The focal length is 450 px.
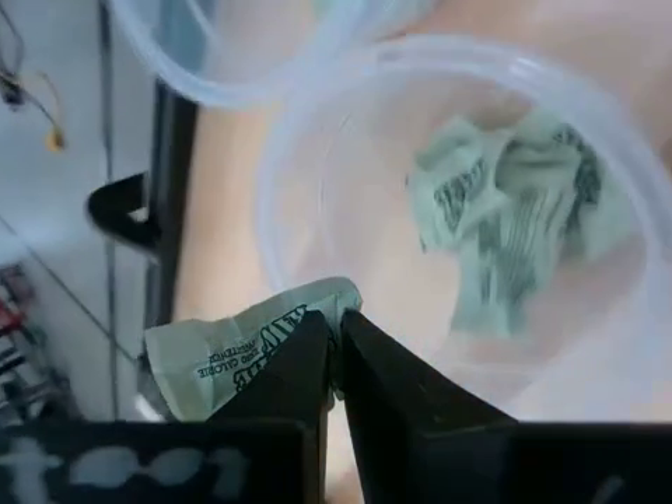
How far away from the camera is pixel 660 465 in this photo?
38 millimetres

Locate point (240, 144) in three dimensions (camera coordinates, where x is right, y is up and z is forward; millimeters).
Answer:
(-53, 59, 248)

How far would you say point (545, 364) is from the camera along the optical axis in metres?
0.197

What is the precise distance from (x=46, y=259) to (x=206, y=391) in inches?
120.46

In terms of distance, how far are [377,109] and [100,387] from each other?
3.455 metres

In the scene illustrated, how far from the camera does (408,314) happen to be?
0.228 metres

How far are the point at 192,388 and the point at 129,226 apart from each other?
0.240 m

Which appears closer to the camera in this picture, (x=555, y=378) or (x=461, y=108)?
(x=461, y=108)

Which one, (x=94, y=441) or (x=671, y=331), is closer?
(x=94, y=441)

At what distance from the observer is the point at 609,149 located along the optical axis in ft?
0.472

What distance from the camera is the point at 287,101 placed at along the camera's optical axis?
218mm

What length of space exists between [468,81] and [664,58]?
0.184 ft

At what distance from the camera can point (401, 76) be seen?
182 mm

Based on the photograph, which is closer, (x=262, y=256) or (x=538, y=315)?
(x=538, y=315)

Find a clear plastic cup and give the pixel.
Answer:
(630, 182)

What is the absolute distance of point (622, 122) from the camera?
14.6 cm

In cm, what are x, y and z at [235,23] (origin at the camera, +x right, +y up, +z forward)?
(-4.9, 11.1, 21.6)

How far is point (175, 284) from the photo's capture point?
349 millimetres
